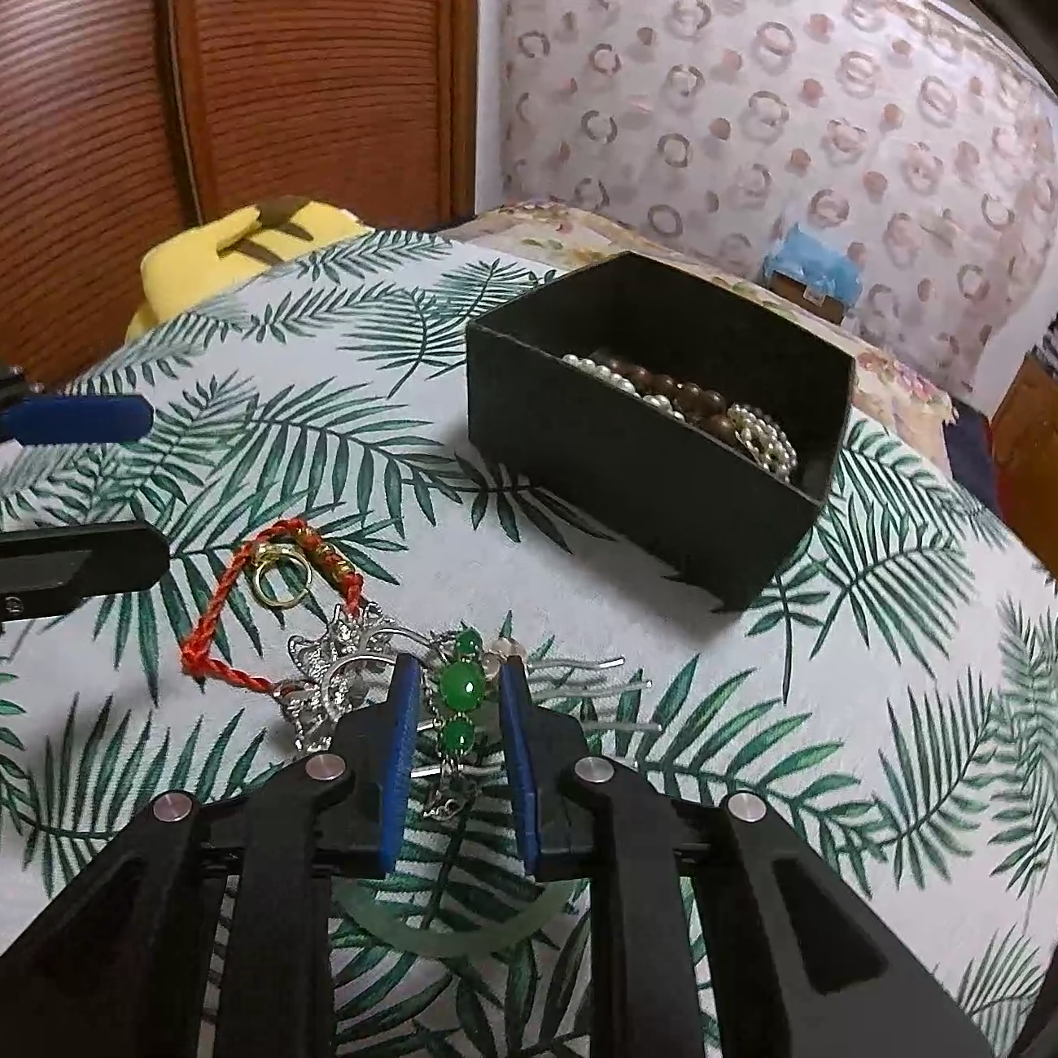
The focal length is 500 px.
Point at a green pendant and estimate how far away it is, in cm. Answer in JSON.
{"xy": [459, 677], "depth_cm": 12.8}
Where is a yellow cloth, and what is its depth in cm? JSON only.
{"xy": [228, 251], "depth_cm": 54.4}
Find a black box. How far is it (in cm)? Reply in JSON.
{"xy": [689, 497], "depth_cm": 14.0}
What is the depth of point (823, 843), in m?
0.10
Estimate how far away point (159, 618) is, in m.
0.15
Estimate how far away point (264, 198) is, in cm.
72.8
